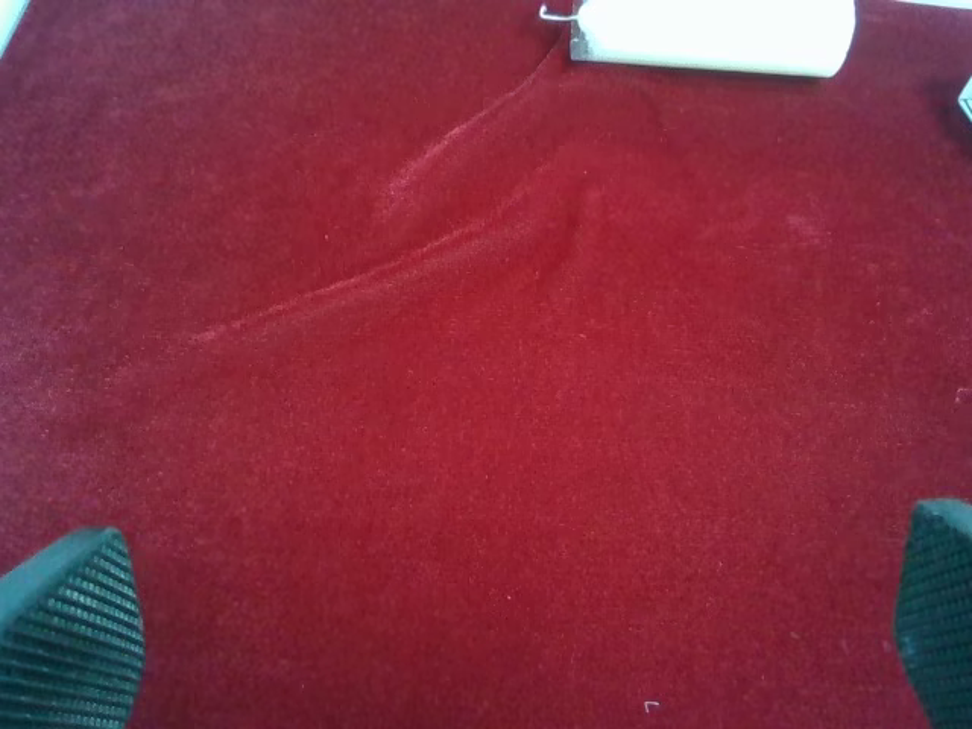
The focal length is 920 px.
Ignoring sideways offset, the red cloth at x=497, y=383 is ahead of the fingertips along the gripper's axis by 284 mm.
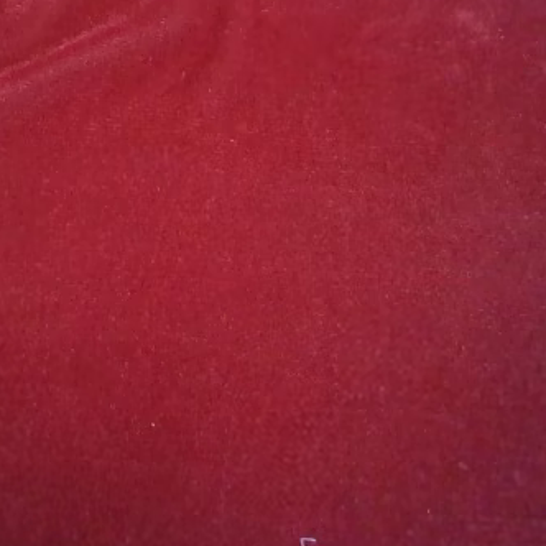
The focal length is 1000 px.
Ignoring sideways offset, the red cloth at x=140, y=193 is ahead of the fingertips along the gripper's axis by 283 mm.
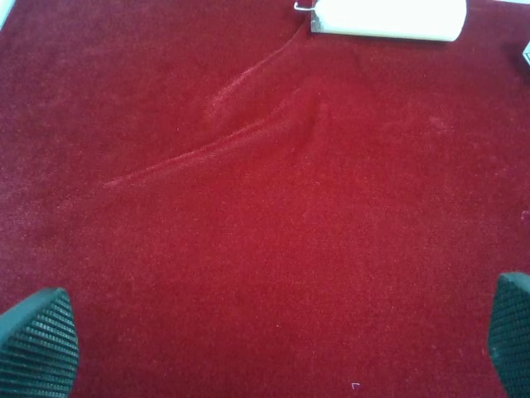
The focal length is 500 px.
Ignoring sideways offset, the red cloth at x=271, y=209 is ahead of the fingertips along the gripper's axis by 283 mm.
